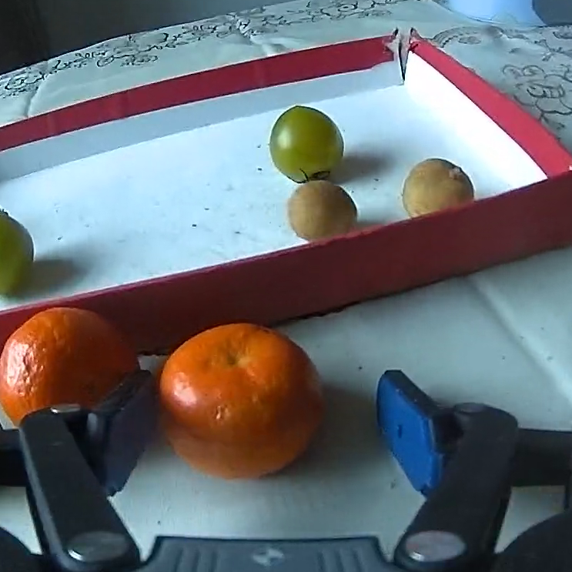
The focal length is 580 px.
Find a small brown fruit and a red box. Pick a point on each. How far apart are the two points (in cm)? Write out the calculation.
Small brown fruit: pixel (319, 208), depth ≈ 21.3 cm
Red box: pixel (110, 162), depth ≈ 32.4 cm
Gap across the image ≈ 11.5 cm
Depth gap = 32.4 - 21.3 = 11.1 cm
Total distance = √(gap across the image² + depth gap²) = √(11.5² + 11.1²) = 16.0 cm
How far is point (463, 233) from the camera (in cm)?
18.8
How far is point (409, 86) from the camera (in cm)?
34.5
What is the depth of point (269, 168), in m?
0.292
